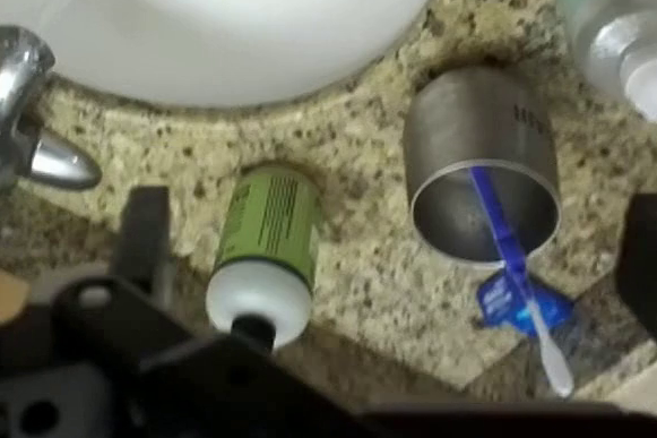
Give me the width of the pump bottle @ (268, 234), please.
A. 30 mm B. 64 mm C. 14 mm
B. 64 mm
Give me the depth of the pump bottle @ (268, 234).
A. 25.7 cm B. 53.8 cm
B. 53.8 cm
